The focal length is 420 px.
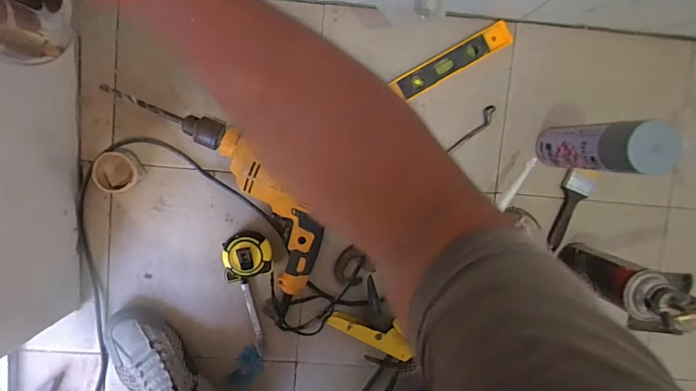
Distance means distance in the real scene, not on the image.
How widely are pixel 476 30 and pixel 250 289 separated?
0.53m

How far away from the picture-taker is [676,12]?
570mm

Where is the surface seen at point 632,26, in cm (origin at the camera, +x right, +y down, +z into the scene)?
(42.8, -25.5, 63.6)

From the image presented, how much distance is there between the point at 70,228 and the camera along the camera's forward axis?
2.009ft

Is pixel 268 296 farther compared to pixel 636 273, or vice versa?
pixel 268 296

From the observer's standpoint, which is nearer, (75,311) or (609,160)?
(609,160)

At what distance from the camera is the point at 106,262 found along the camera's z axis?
643mm

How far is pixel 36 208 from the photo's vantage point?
543mm

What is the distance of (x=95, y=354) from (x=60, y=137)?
1.111 feet

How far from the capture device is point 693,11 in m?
0.56

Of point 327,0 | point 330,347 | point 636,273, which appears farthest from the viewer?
point 330,347

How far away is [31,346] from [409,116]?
708mm

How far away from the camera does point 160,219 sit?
640 millimetres

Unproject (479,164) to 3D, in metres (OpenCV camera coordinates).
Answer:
(0.213, -0.051, 0.688)

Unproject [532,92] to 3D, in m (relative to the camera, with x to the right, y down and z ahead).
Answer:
(0.289, -0.161, 0.662)

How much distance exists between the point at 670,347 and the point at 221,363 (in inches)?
29.87

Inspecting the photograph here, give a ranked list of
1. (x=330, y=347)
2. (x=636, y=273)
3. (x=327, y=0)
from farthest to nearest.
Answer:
(x=330, y=347) → (x=327, y=0) → (x=636, y=273)

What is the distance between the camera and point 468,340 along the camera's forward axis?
0.20 m

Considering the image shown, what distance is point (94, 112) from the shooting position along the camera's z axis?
62.5 cm

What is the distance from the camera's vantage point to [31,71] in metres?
0.51

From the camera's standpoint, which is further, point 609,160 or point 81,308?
point 81,308

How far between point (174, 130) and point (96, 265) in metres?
0.24

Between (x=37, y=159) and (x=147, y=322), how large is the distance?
27.1 centimetres
